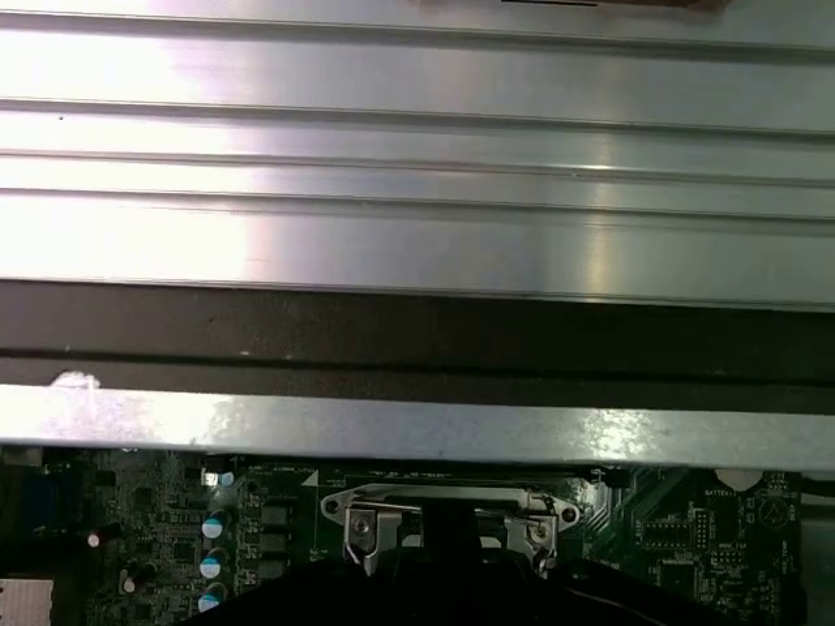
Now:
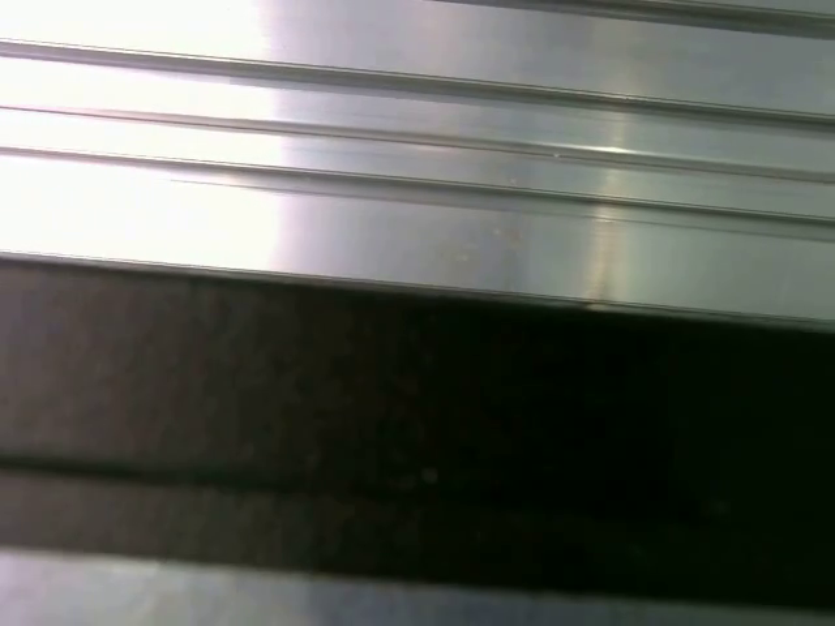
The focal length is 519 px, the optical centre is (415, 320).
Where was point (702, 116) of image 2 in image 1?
[695, 138]
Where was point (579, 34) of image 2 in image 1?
[589, 75]
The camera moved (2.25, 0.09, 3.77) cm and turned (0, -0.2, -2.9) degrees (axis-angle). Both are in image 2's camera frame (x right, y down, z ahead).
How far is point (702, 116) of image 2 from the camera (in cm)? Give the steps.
Same point in image 1: (695, 138)
Lens distortion: small
Corrected for the turn = (695, 138) rotated by (0, 0.2, 2.9) degrees = (706, 152)
Disparity in y = 152 - 116 = 36 px
Pixels from centre = 152 - 320 = -168 px
Depth = (focal length * move down - pixels from centre * move ahead) / disparity = (519 * 0.09 - (-168) * 3.77) / 36 = (46.71 - (-633.36)) / 36 = 680.07 / 36 = 18.9 cm
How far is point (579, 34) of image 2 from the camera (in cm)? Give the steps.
Same point in image 1: (589, 75)
Lens distortion: small
Corrected for the turn = (589, 75) rotated by (0, 0.2, 2.9) degrees = (603, 84)
Disparity in y = 84 - 34 = 50 px
Pixels from centre = 84 - 320 = -236 px
Depth = (focal length * move down - pixels from centre * move ahead) / disparity = (519 * 0.09 - (-236) * 3.77) / 50 = (46.71 - (-889.72)) / 50 = 936.43 / 50 = 18.7 cm
